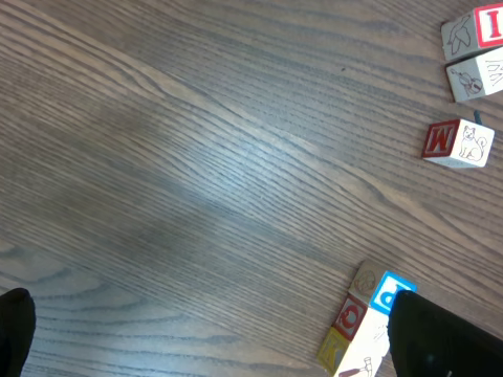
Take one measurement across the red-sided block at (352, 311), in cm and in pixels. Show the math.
Actual size: about 3.0 cm
Edge pixels: (341, 334), (359, 299)
Size in the image = sqrt((359 - 341)^2 + (334 - 299)^2) = 39 px
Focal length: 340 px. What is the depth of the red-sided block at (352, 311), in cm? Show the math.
Depth = focal length * actual size / size in the image = 340 * 3.0 / 39 = 26.2 cm
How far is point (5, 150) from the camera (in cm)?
24.3
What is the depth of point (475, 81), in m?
0.26
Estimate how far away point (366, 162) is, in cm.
27.7
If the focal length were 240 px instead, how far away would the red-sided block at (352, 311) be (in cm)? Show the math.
Depth = focal length * actual size / size in the image = 240 * 3.0 / 39 = 18.5 cm
